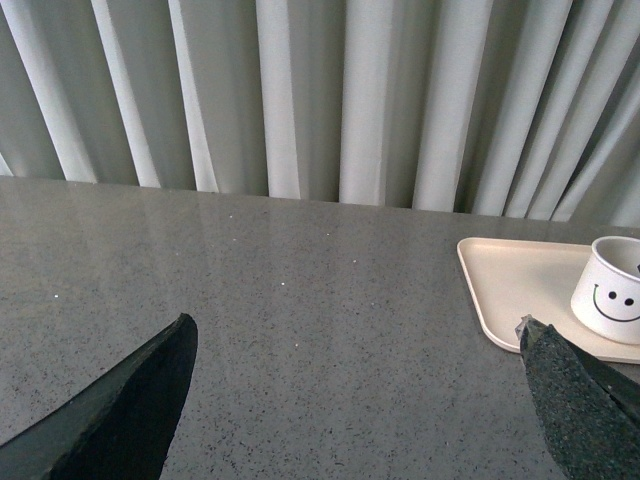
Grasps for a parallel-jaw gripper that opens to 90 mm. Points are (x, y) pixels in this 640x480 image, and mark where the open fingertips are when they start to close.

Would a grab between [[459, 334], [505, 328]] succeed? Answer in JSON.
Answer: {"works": true}

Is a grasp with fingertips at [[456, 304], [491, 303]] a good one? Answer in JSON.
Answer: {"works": true}

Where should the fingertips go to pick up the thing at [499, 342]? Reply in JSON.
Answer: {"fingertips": [[464, 312], [488, 312]]}

